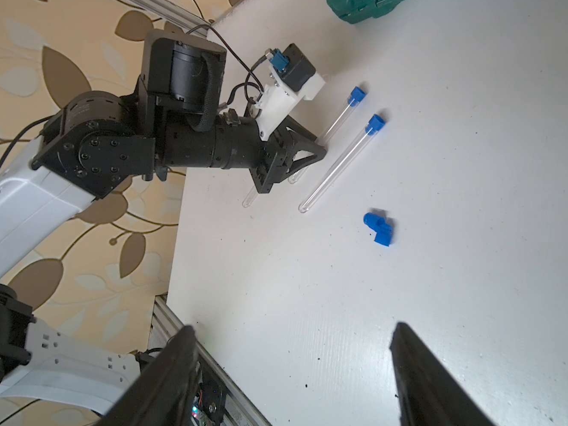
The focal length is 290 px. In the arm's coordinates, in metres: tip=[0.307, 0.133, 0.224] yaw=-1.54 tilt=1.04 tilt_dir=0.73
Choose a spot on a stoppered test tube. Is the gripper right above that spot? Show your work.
Stoppered test tube: pixel (356, 97)
Going straight down, the gripper lands at: (486, 293)
Offset right in the picture ≈ -0.106 m
Offset up in the picture ≈ 0.207 m
Picture right, in the arm's axes = (cos(yaw), sin(yaw)) = (cos(-1.54), sin(-1.54)) = (0.031, -1.000)
Picture up, in the arm's axes = (-sin(yaw), cos(yaw)) = (1.000, 0.031)
Move = offset right × picture right + offset up × picture up = -0.106 × (0.031, -1.000) + 0.207 × (1.000, 0.031) = (0.204, 0.112) m
Goal = tip + move = (0.307, 0.133) + (0.204, 0.112) = (0.511, 0.245) m
Distance to move = √(0.204² + 0.112²) = 0.233 m
Lined up (within 0.02 m)? 0.233 ≥ 0.02, so no
